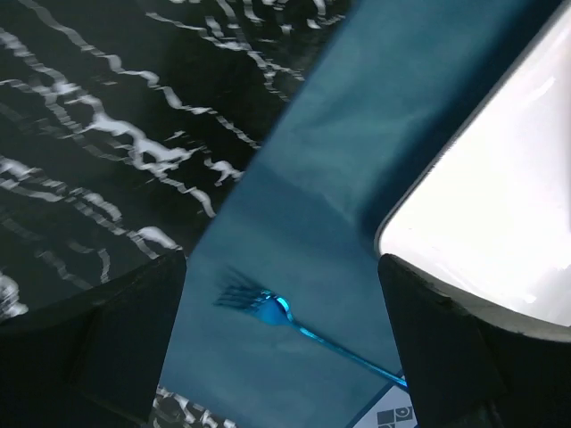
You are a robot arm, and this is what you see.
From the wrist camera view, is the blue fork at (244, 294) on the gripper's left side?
Yes
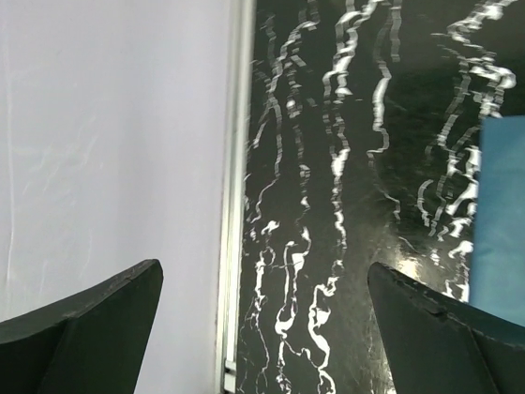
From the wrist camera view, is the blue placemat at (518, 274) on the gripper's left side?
No
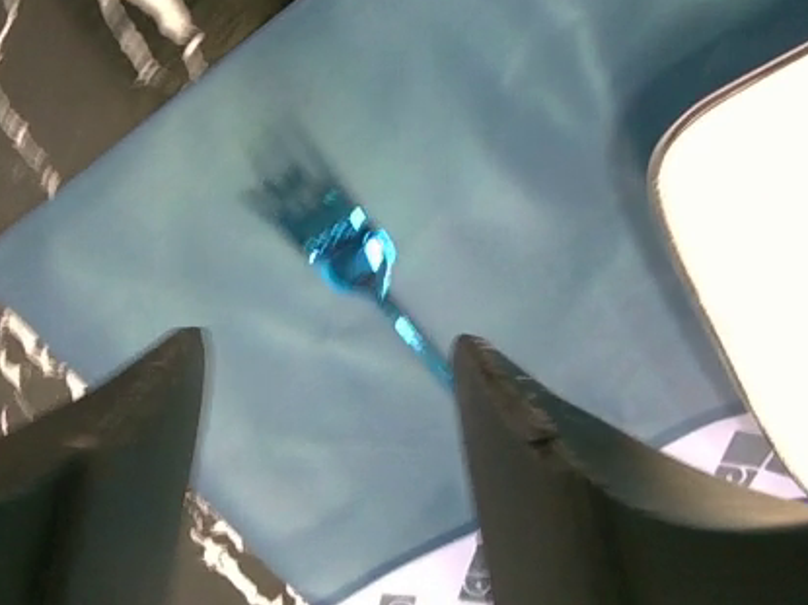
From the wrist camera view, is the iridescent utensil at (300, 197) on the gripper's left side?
Yes
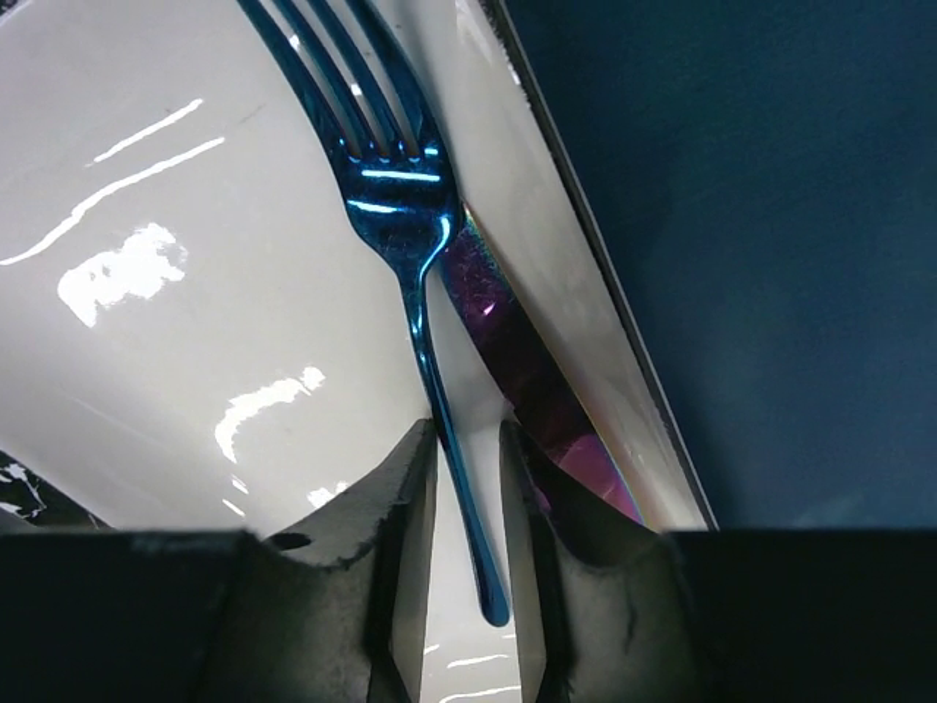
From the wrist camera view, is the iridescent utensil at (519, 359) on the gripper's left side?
No
